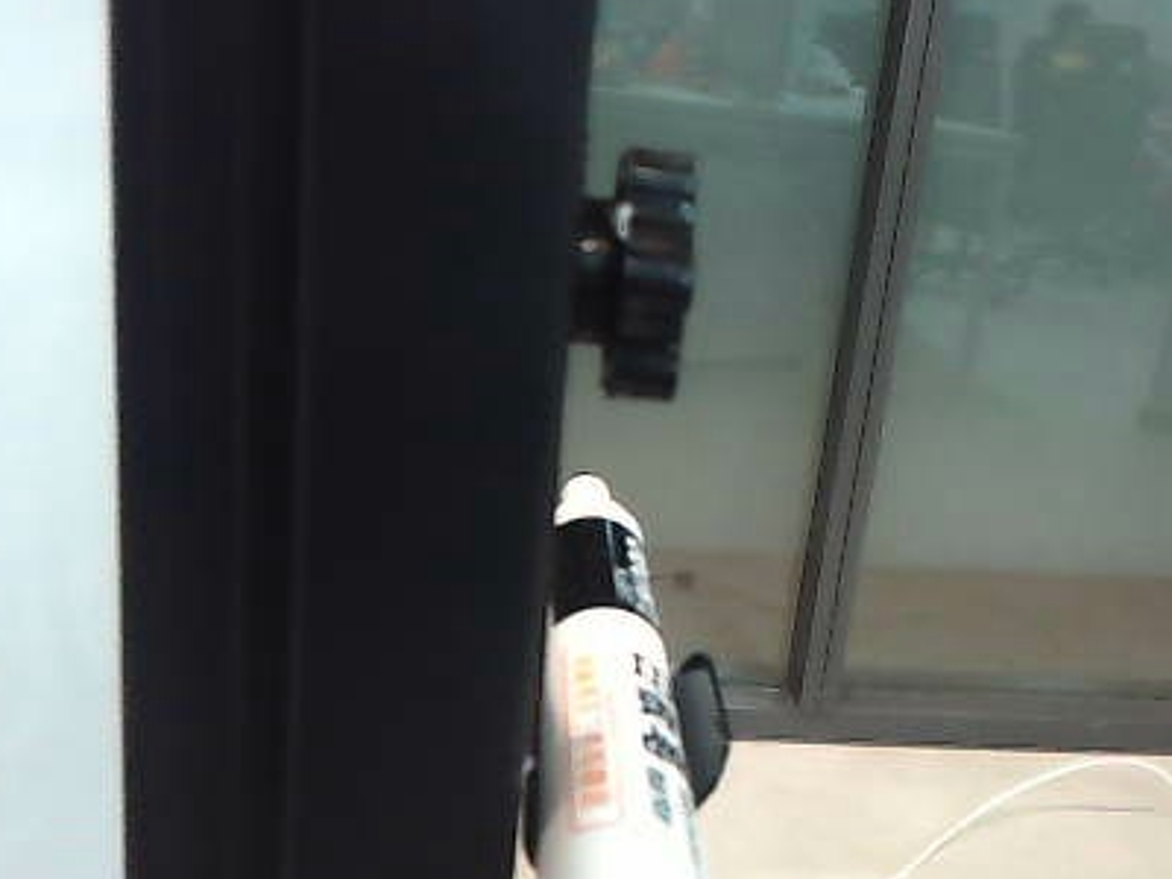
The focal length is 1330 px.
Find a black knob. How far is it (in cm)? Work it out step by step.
Location: (643, 273)
Endpoints: (629, 396), (638, 147)
Span in the image = sqrt((638 - 629)**2 + (396 - 147)**2) = 249 px
True span ~ 2.1 cm
Depth = focal length * true span / span in the image = 1330 * 2.1 / 249 = 11.2 cm
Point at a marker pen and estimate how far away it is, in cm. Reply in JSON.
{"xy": [628, 833], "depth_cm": 11.3}
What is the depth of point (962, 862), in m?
1.628
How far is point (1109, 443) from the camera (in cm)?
176.5
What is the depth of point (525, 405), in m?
0.105
